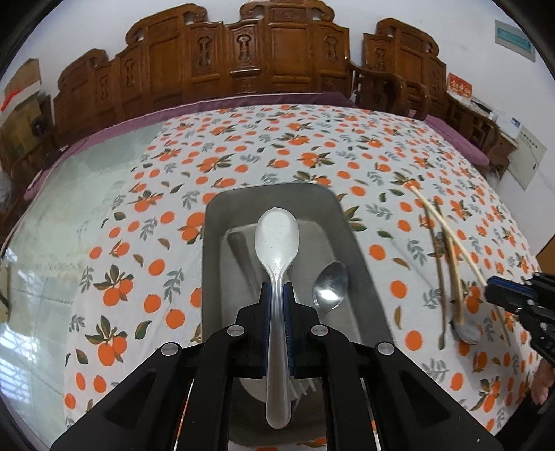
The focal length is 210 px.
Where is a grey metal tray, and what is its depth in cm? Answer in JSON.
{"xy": [353, 243], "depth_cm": 16.8}
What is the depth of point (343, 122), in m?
0.45
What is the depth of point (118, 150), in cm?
41.0
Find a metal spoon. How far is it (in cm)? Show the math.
Position in the image: (330, 286)
Opposite edges: (318, 275), (343, 300)
Apparent size = √((343 − 318)² + (300 − 275)²) = 35 px
Real size ≈ 3.1 cm
Depth = focal length × real size ÷ apparent size = 210 × 3.1 ÷ 35 = 18.6 cm
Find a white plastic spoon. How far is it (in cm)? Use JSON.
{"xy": [276, 239], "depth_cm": 14.8}
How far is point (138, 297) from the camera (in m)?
0.18
